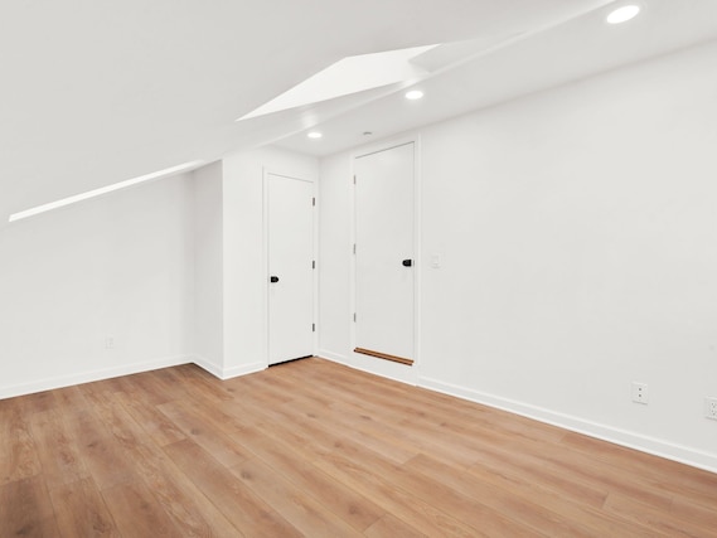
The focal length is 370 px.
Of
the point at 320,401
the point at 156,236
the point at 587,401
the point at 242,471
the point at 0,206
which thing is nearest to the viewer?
the point at 0,206

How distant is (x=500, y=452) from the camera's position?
218cm

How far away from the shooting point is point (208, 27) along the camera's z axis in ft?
1.80

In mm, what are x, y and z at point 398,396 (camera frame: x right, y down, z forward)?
(337, 1067, 3066)

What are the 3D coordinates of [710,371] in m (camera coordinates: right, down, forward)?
(1.93, 0.56, 2.03)

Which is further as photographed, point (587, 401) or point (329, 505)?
point (587, 401)

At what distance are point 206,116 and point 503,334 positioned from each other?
2484mm

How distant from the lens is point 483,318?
2890mm

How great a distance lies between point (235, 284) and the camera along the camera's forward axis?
352cm

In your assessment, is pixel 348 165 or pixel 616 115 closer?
pixel 616 115

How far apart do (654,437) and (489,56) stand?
2445 mm

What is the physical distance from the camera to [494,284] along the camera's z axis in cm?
283

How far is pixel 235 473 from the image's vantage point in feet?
6.40

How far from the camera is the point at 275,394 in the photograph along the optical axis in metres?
3.06

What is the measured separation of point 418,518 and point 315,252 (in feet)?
9.79

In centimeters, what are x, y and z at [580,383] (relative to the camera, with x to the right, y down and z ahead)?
(147, 76, 244)

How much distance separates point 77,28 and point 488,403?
10.1 ft

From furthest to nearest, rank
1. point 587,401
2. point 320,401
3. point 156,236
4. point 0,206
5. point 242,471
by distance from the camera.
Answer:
point 156,236, point 320,401, point 587,401, point 242,471, point 0,206

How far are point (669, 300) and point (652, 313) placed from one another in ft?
0.37

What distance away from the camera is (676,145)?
2.12 m

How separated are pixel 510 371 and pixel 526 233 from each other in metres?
1.03

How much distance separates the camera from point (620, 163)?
2282mm

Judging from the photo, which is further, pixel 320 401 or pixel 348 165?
pixel 348 165
